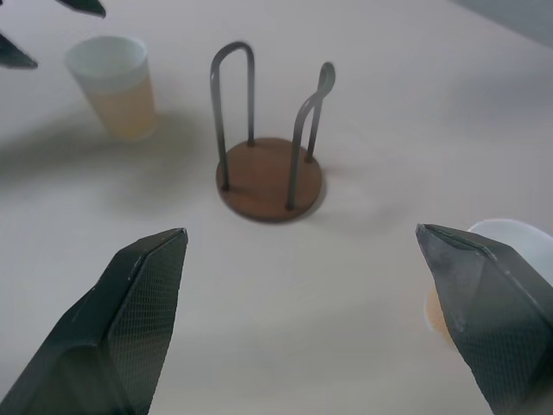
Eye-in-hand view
**Question:** From where this photo was taken, how far away is the surface at (472,341)? Report lengths in m.
**Answer:** 0.076 m

**Question:** camera to the surface at (105,54) longer than camera to the surface at (21,57)?
**Answer:** yes

**Question:** How far away does the surface at (154,383) sit from the point where this was shot? Report lengths in m.
**Answer:** 0.074 m

**Question:** Tell me: the surface at (263,242) or the surface at (472,240), which is nearer the camera?
**Answer:** the surface at (472,240)

**Question:** distance from camera to the surface at (151,378)? Report lengths in m.
**Answer:** 0.073 m

**Question:** I want to know how far the surface at (263,242) is from the surface at (472,341). Report lengths in m.
**Answer:** 0.239 m

